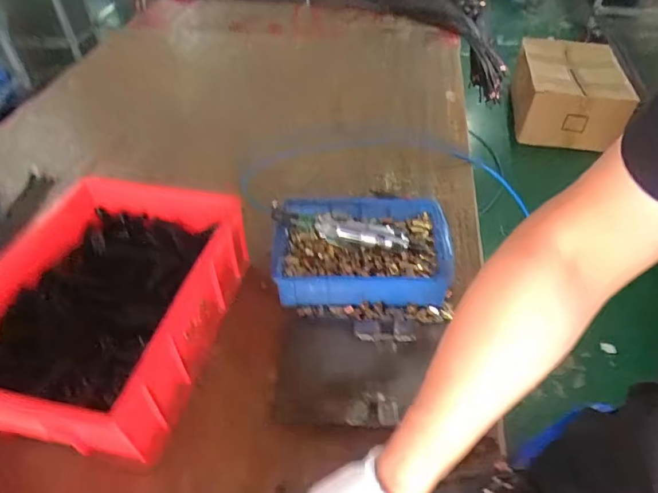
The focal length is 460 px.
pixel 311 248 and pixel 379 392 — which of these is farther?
pixel 311 248

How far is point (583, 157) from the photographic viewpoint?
8.016ft

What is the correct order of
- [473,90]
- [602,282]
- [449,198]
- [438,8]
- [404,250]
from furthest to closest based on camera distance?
[473,90] > [438,8] > [449,198] > [404,250] > [602,282]

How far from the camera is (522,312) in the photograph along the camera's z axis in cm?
37.1

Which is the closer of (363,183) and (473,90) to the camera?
(363,183)

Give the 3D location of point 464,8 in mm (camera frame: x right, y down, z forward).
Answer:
(510, -895, 1734)

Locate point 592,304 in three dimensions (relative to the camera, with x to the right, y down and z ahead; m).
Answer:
(0.208, 0.046, 0.364)

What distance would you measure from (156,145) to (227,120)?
0.881ft

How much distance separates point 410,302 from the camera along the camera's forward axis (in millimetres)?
761

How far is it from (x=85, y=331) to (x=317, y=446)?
0.372m

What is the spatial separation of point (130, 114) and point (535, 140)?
195.8 cm

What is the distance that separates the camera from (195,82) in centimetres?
150.4

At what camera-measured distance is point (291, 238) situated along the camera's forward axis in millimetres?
842

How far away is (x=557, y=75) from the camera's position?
8.241 feet

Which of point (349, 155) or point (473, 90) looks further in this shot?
point (473, 90)

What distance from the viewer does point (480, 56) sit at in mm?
1897

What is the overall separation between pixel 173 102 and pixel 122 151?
0.842ft

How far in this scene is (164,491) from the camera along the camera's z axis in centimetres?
58.2

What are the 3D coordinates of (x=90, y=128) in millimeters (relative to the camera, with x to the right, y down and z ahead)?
(-783, -387, 1516)

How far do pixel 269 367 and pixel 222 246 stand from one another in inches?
8.29

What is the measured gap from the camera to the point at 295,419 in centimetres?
64.5

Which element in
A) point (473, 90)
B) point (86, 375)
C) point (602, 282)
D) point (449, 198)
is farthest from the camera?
point (473, 90)

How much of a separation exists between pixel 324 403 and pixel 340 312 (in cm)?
16.4
